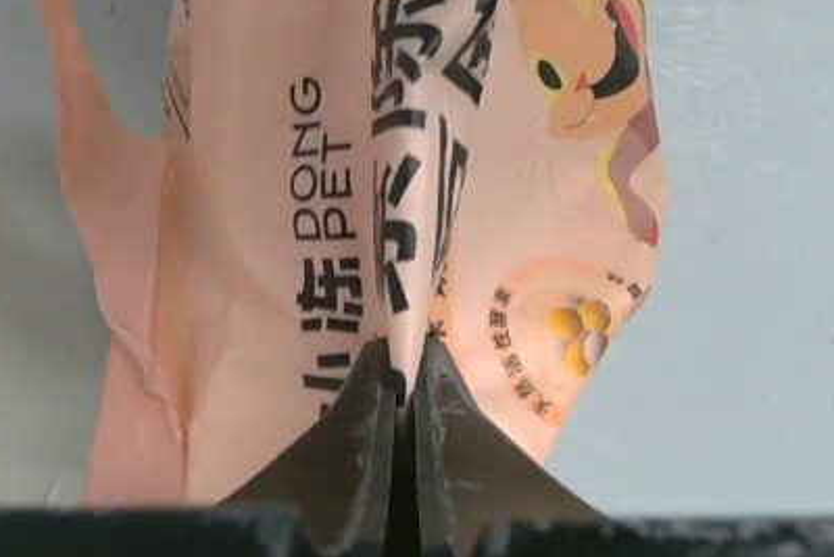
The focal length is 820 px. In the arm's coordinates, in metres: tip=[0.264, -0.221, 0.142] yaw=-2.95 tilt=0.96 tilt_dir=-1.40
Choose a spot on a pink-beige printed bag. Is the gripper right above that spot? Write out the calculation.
Pink-beige printed bag: pixel (407, 149)
Where the gripper would land: (401, 315)
Gap right in the image ≈ 0.000 m
Gap up in the image ≈ 0.030 m
Image right, in the arm's axes = (cos(yaw), sin(yaw)) = (cos(-2.95), sin(-2.95)) = (-0.982, -0.190)
Image up, in the arm's axes = (-sin(yaw), cos(yaw)) = (0.190, -0.982)
Move = gap right × image right + gap up × image up = 0.000 × (-0.982, -0.190) + 0.030 × (0.190, -0.982) = (0.006, -0.029) m
Goal = tip + move = (0.264, -0.221) + (0.006, -0.029) = (0.270, -0.250) m
Length of the move = √(0.006² + (-0.029)²) = 0.030 m
Lined up (within 0.02 m)? 0.030 ≥ 0.02, so no
